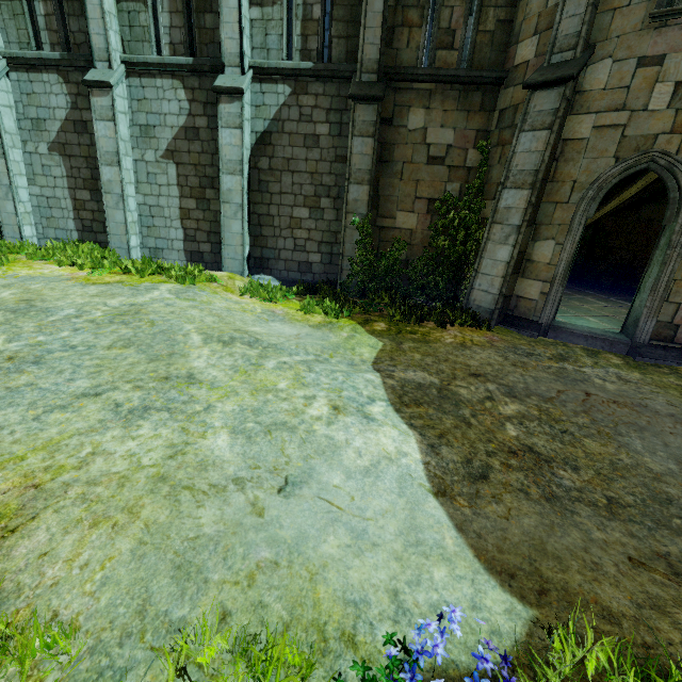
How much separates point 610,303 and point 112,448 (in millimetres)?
15005

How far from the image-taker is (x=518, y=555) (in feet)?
8.84

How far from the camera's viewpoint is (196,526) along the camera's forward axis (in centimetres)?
245

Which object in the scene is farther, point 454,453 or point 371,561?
point 454,453

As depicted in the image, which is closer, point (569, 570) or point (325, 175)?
point (569, 570)

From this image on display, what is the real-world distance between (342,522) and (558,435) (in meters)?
3.26

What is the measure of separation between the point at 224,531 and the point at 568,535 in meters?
2.82

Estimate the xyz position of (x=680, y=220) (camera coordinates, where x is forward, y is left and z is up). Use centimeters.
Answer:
(673, -670, 239)

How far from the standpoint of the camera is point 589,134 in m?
7.20

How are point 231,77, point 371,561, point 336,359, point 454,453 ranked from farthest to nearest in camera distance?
point 231,77 > point 336,359 > point 454,453 > point 371,561

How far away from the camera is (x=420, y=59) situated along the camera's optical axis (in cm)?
875

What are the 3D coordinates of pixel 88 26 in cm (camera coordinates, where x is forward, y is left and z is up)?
(906, 670, 837)

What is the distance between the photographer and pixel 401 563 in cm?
256

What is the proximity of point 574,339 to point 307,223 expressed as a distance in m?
7.73

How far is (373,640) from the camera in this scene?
209 centimetres

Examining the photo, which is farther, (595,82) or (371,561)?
(595,82)

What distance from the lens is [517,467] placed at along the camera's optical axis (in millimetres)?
3691

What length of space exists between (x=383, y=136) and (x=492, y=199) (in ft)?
11.3

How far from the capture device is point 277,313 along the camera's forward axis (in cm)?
812

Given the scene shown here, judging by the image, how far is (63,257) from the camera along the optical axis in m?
9.02

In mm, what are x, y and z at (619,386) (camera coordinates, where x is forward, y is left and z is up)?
(6023, -4922, -800)

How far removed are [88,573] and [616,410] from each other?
6396 mm

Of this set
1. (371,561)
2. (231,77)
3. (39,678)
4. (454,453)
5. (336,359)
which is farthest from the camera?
(231,77)
